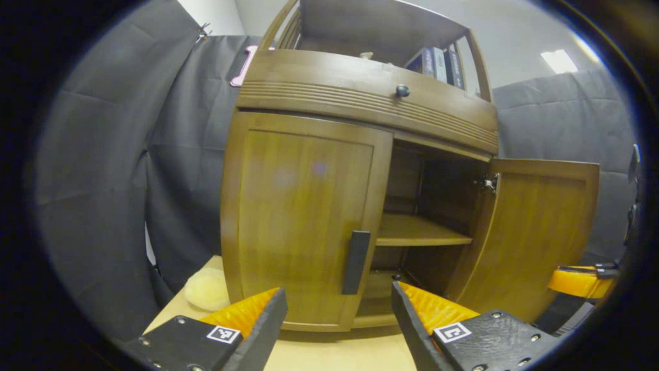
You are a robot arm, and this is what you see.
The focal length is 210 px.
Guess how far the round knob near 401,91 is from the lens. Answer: 33.5 centimeters
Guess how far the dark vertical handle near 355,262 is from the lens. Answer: 35.2 centimeters
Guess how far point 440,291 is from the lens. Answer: 47.9 centimeters
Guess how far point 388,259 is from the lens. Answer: 76.8 centimeters
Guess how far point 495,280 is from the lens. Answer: 29.8 centimeters
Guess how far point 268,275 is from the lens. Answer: 34.8 centimeters
